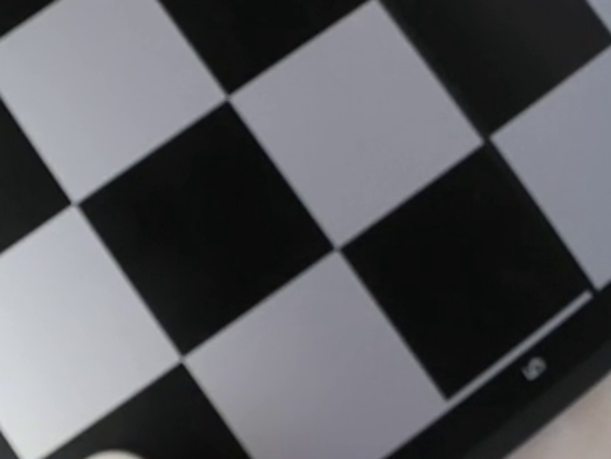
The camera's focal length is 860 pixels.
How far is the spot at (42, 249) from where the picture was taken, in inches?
5.4 inches
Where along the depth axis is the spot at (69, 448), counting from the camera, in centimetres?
13.6 centimetres
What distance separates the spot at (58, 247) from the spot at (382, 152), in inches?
2.2 inches
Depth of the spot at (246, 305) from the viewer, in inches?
5.6 inches
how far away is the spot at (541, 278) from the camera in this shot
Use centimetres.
14.6 centimetres
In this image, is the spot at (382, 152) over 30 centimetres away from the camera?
no
